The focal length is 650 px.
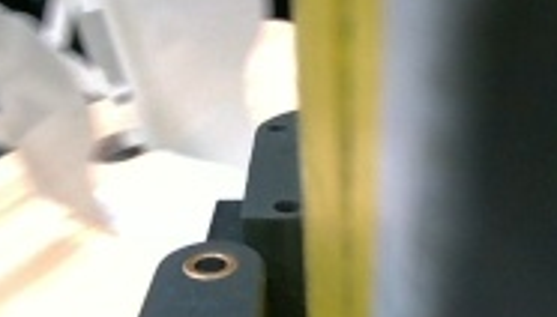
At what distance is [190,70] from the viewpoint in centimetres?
43.0

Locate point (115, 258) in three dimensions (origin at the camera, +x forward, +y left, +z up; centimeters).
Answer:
(40.1, 9.8, -6.1)

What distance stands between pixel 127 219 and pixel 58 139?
3.20 inches

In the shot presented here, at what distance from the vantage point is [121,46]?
0.455 metres

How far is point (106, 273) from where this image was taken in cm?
39.2

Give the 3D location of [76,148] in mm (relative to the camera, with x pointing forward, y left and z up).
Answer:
(367, 110, 5)

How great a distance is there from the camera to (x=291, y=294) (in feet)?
0.292

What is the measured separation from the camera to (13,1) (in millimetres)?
1994

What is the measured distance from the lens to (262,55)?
2.042 feet

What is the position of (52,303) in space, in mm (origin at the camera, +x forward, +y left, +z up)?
(376, 128, -83)

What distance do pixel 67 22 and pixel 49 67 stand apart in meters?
0.103

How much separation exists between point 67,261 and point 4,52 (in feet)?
0.431

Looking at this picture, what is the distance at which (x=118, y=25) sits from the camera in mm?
447

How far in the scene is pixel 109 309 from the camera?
365 millimetres

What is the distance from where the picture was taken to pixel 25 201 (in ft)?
1.548
